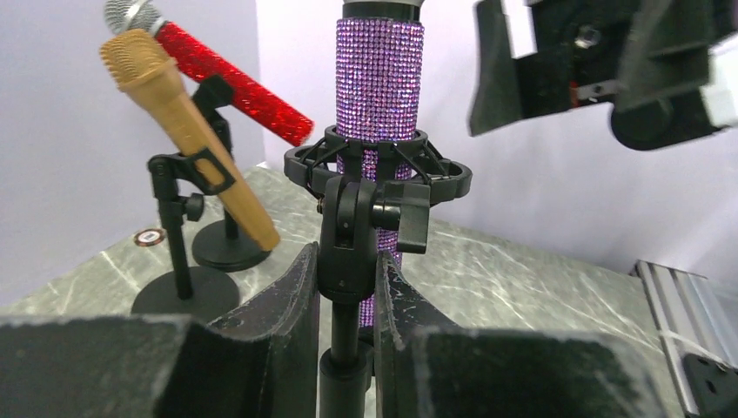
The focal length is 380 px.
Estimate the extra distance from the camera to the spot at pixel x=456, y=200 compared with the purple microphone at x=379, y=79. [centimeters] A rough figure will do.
50 centimeters
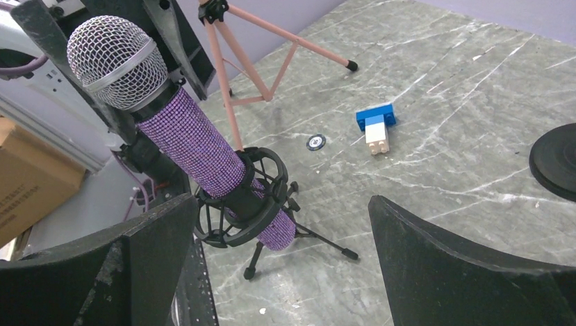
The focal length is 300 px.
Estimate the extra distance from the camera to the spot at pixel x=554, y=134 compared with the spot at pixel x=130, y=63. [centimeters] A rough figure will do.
20 centimeters
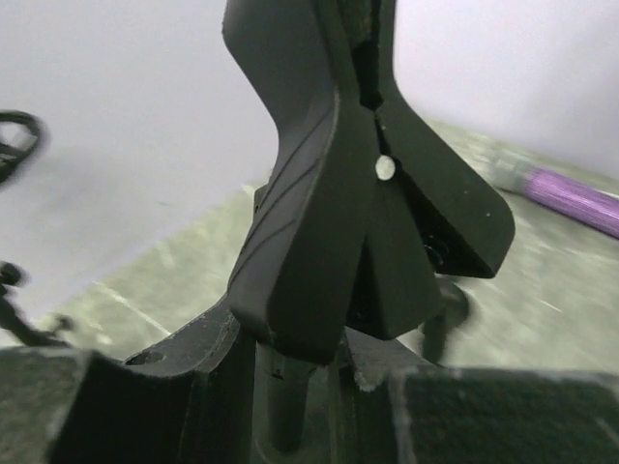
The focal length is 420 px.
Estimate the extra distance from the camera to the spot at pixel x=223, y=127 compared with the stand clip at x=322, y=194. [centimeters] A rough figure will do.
50 centimeters
